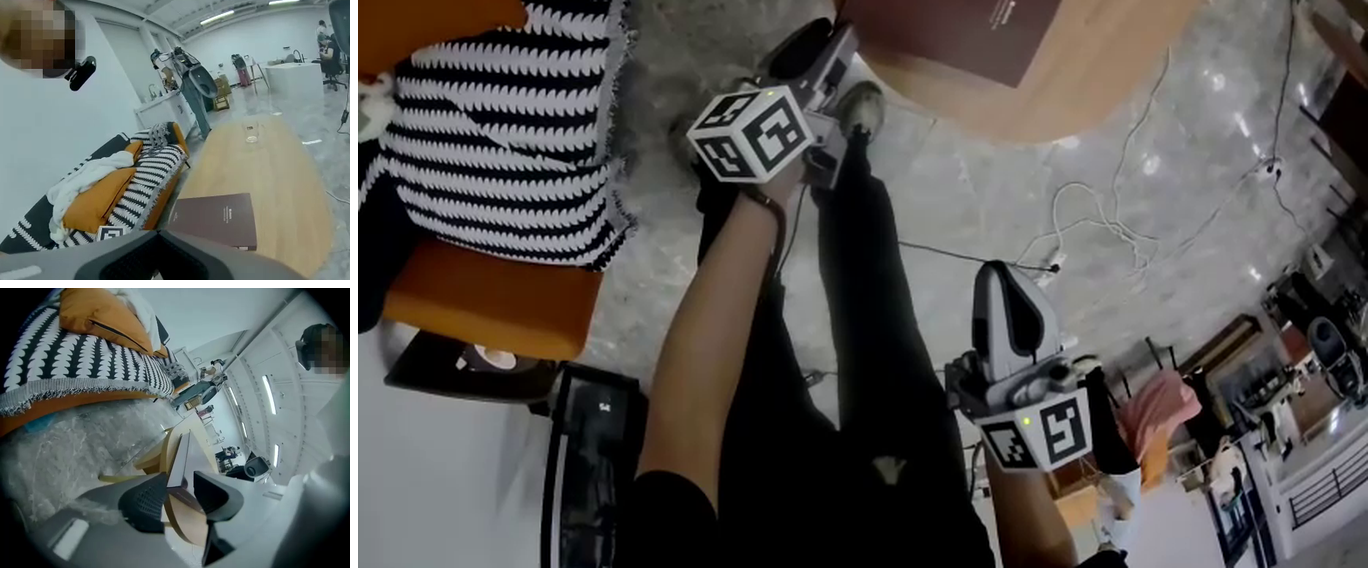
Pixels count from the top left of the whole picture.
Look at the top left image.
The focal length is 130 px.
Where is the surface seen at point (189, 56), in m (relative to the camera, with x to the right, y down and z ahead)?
(0.205, -1.079, 1.625)

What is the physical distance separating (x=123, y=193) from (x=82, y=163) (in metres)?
0.544

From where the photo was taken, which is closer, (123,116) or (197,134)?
(123,116)

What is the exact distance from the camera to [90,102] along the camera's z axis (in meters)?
1.180

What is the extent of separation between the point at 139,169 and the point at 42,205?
29.36 inches

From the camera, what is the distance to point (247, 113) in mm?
2202

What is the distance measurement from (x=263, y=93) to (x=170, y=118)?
2658mm

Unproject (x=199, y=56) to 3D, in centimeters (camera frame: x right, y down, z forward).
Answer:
(90.0, -298.5, 448.1)

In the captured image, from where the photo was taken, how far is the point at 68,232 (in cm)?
50.7

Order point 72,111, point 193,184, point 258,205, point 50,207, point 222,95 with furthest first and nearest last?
1. point 222,95
2. point 72,111
3. point 50,207
4. point 193,184
5. point 258,205

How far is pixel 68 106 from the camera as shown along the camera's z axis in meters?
0.969

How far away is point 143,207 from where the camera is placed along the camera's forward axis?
2.016ft

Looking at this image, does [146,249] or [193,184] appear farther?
[193,184]

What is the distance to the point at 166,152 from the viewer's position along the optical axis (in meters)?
1.069

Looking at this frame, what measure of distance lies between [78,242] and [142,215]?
1.266 feet

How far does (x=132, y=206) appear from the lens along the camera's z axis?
0.624 metres

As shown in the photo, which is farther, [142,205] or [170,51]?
[170,51]

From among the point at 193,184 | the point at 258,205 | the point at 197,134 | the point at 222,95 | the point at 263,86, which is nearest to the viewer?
the point at 258,205

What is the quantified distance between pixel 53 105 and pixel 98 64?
2.628ft

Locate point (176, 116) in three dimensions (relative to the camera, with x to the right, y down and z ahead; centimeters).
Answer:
(2.4, -30.4, 172.7)

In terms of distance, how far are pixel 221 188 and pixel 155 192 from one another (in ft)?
1.376

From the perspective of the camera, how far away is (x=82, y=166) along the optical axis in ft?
2.814

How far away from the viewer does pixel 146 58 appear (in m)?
2.688
